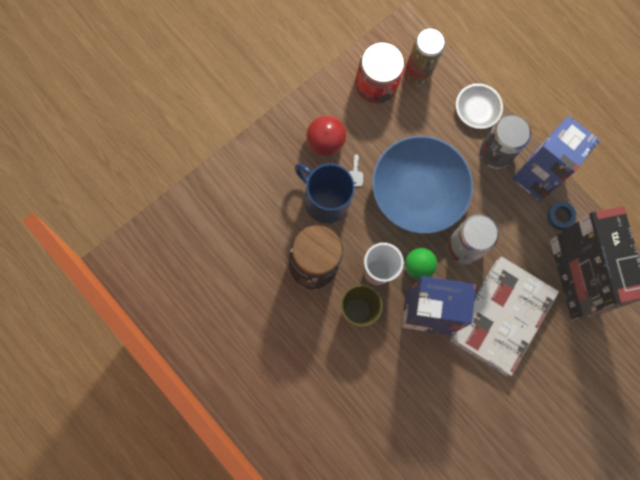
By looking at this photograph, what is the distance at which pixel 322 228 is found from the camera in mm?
1489

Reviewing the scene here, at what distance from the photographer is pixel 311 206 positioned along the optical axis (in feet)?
5.167

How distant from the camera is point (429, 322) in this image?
58.84 inches

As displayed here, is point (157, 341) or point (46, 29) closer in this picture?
point (157, 341)

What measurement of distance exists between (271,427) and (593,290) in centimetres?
59.6

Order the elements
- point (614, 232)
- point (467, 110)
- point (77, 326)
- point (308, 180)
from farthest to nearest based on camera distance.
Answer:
point (77, 326) → point (467, 110) → point (308, 180) → point (614, 232)

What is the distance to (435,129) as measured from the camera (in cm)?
169.1

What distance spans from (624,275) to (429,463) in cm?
46.3

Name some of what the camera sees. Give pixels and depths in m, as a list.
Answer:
- jar [315,257]: 1.478 m
- cup [382,263]: 1.626 m

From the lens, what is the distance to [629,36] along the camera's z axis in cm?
277.9

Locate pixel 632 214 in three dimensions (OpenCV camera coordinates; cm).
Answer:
(92.6, -7.6, 265.5)

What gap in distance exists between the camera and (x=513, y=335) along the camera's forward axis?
1.586 m

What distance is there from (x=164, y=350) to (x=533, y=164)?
72.4 centimetres

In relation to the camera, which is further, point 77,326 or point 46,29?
point 46,29

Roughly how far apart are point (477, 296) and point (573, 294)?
0.170 m

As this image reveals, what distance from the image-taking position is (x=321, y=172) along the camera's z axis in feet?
5.234

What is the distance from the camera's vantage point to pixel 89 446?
2423 mm

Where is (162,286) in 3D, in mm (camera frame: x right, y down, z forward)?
(-281, 83, 1598)
